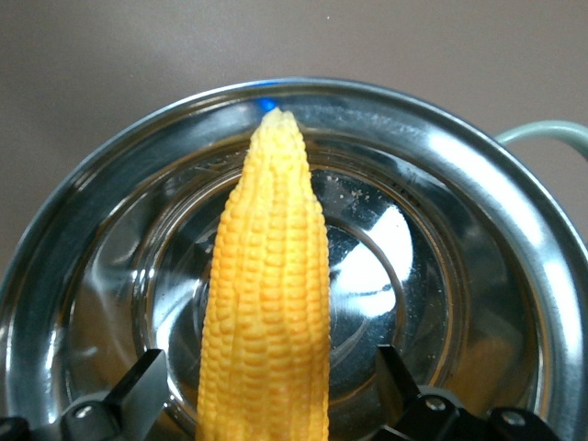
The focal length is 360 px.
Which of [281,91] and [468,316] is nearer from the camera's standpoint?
[281,91]

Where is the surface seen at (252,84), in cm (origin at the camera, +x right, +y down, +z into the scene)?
(-1.6, -4.9, 12.6)

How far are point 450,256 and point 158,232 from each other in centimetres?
16.2

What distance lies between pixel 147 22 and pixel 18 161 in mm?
138

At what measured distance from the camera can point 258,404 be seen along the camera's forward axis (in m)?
0.133

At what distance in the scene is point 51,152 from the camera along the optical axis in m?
0.258

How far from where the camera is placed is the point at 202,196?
0.185 m

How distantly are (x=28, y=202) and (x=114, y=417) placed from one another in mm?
224

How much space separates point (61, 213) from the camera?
12.9cm

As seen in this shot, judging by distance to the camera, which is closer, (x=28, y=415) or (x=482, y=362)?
(x=28, y=415)

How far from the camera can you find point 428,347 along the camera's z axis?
22.5 centimetres

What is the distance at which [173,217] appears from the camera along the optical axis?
184 mm

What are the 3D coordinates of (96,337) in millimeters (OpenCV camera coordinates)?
(-97, 56, 170)

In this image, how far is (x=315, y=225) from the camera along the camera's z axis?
5.15 inches

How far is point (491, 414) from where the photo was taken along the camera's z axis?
99 mm

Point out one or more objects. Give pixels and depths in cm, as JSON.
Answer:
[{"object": "corn", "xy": [271, 276], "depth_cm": 12.9}]

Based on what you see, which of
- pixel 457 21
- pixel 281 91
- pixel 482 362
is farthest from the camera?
pixel 457 21

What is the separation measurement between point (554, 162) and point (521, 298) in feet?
0.515
